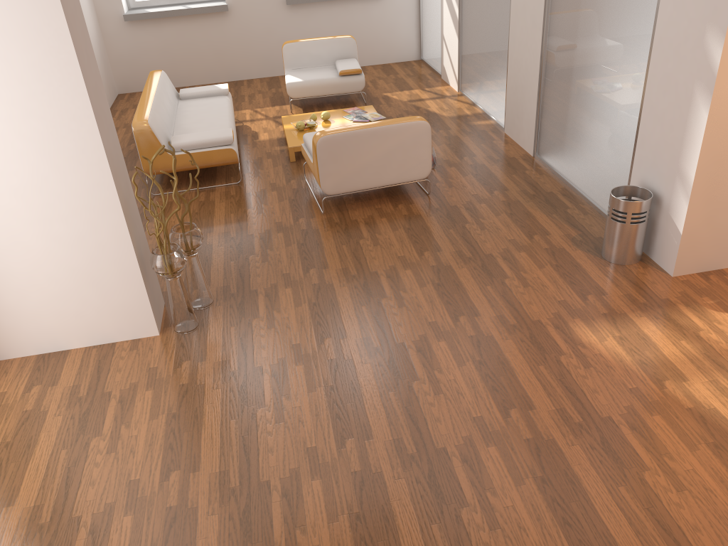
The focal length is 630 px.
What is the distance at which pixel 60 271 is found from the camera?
3441mm

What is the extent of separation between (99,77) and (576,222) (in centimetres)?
328

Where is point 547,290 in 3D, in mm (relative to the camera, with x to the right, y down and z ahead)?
(1128, 107, 3885)

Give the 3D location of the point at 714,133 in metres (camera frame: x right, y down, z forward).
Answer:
(1.91, -0.76, 3.45)

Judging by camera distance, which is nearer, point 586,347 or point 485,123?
point 586,347

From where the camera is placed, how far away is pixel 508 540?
2.44m

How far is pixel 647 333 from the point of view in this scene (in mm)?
3461

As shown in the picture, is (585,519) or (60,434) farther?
(60,434)

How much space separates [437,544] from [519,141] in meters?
4.39

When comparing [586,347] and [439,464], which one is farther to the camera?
[586,347]

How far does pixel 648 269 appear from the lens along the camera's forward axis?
401 cm

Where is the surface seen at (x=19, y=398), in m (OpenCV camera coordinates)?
(-1.83, 0.67, 3.36)

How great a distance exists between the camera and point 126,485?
2804 mm

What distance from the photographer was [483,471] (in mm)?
2733

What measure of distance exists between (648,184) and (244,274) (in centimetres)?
270

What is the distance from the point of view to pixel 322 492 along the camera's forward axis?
270cm

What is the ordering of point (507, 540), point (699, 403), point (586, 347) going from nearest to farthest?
1. point (507, 540)
2. point (699, 403)
3. point (586, 347)

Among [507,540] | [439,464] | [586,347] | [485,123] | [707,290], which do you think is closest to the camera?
[507,540]

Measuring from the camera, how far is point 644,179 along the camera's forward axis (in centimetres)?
406

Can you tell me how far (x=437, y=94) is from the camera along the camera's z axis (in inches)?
300

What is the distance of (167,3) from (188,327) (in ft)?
21.0

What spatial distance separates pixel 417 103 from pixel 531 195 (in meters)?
2.78

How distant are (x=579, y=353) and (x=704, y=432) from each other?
2.33 ft
